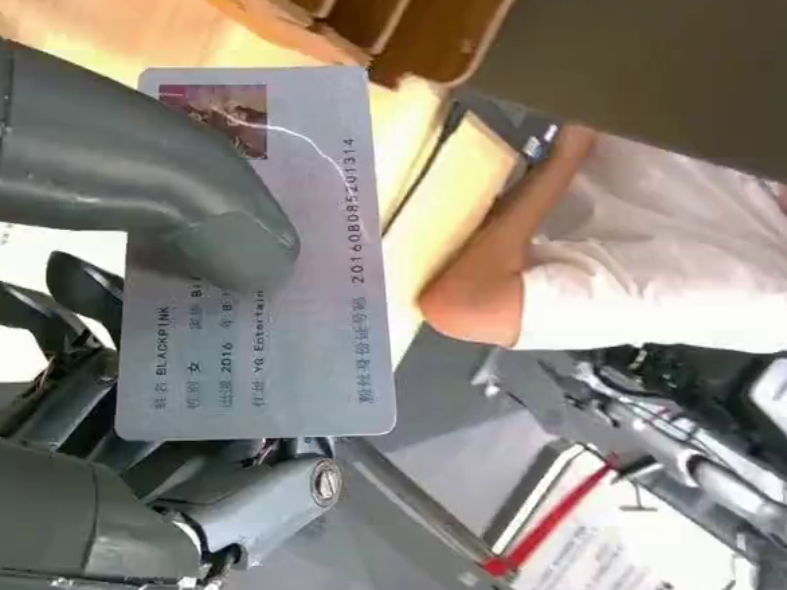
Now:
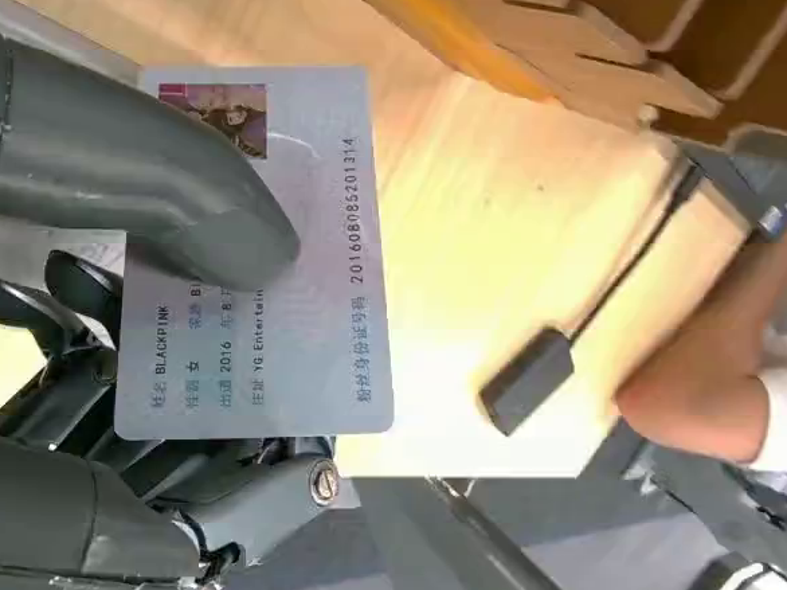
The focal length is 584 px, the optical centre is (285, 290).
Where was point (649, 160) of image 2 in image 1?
[423, 96]
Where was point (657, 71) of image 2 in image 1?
[321, 32]
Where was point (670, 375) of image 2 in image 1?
[458, 279]
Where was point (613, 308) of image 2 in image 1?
[406, 224]
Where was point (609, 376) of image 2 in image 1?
[410, 283]
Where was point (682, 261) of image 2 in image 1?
[464, 183]
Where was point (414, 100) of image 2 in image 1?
[197, 44]
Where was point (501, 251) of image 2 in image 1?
hidden
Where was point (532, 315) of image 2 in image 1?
hidden
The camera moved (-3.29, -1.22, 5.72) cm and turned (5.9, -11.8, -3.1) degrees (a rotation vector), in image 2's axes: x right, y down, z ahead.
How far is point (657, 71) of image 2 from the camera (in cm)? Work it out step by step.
In image 1: (321, 32)
Lens distortion: small
Without the rotation = (321, 32) rotated by (-5.9, 11.8, 3.1) degrees = (454, 99)
Parallax in x = 454 - 657 = -203 px
Pixels from centre = 454 - 285 = 169 px
Depth = (focal length · move right - pixels from centre · move ahead) / parallax = (584 · (-3.29) - 169 · 5.72) / (-203) = (-1921.36 - 966.68) / (-203) = -2888.04 / (-203) = 14.2 cm
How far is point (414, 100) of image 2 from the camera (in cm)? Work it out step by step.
In image 1: (197, 44)
Lens distortion: small
Without the rotation = (197, 44) rotated by (-5.9, 11.8, 3.1) degrees = (330, 113)
Parallax in x = 330 - 414 = -84 px
Pixels from centre = 330 - 285 = 45 px
Depth = (focal length · move right - pixels from centre · move ahead) / parallax = (584 · (-3.29) - 45 · 5.72) / (-84) = (-1921.36 - 257.4) / (-84) = -2178.76 / (-84) = 25.9 cm
